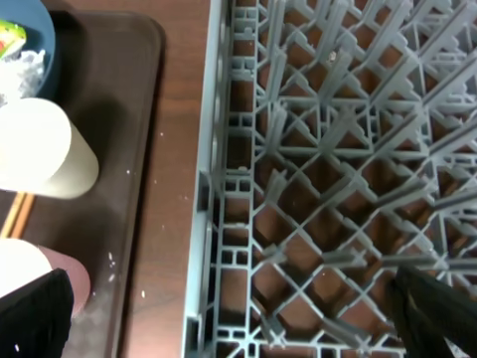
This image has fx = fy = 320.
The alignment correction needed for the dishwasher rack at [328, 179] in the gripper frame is 10.0cm right and 6.3cm down.
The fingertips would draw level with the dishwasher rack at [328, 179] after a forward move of 21.8cm.
